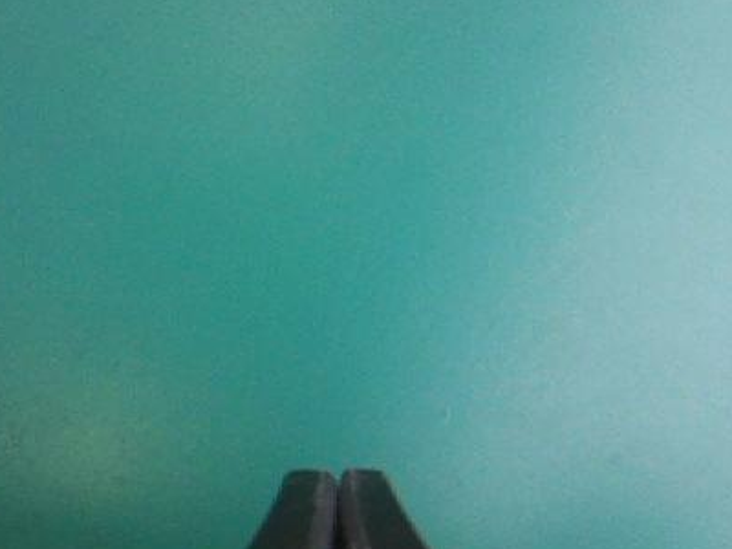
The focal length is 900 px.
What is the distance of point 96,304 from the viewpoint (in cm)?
34.4

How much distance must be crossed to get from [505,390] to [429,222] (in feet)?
0.21

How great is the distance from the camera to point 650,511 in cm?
27.4

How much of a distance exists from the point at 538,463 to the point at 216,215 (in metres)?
0.15

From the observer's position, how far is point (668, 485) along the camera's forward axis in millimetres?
275

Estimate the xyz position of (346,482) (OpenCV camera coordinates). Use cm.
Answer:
(-0.2, 2.6, 11.4)

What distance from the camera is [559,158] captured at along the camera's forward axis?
309mm

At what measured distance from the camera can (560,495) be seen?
0.28 metres

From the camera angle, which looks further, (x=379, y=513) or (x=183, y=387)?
(x=183, y=387)

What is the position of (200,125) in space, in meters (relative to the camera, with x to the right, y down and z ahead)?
(-0.064, -0.058, 0.351)

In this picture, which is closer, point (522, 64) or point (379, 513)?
point (379, 513)

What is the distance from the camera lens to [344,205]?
32.7 cm

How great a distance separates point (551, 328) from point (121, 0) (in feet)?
0.73

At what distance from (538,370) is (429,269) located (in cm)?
5.1

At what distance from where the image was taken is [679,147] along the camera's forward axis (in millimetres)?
298

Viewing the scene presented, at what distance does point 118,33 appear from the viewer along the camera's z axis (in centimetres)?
37.2

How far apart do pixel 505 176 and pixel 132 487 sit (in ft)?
0.56

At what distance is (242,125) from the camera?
13.63 inches

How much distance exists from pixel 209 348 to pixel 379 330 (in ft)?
0.21

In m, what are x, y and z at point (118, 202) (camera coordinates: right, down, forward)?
(-0.097, -0.028, 0.352)
